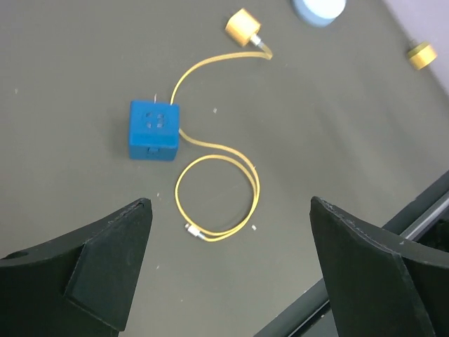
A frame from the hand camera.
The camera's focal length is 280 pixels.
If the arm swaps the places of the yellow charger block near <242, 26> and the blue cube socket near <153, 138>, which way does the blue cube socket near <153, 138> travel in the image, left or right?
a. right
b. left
a. right
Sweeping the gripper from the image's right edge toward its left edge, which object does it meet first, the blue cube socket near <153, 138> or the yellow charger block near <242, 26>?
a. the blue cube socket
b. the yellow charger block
b. the yellow charger block
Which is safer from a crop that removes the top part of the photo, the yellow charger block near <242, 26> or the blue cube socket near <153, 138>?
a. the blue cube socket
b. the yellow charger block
a. the blue cube socket
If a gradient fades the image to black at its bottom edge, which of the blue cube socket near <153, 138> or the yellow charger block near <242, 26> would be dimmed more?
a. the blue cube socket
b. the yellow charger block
a. the blue cube socket
